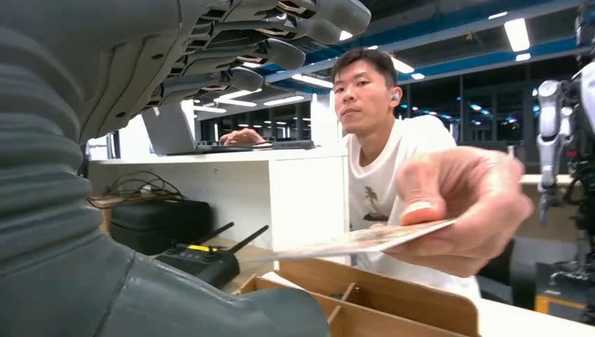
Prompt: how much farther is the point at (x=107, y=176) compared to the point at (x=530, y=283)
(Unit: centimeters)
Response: by 33.5 cm

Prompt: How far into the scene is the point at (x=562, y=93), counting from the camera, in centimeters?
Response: The depth is 157.1 cm.

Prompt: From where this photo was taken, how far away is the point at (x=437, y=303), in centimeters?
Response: Roughly 21.7 cm.

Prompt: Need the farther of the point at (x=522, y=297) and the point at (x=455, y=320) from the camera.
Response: The point at (x=522, y=297), it's more distant.

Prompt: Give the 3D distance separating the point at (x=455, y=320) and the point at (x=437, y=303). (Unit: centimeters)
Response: Approximately 1.5 cm.

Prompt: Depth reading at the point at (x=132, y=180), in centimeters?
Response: Roughly 101.9 cm.

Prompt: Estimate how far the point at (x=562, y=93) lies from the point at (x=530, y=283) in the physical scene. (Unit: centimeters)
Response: approx 138.6 cm

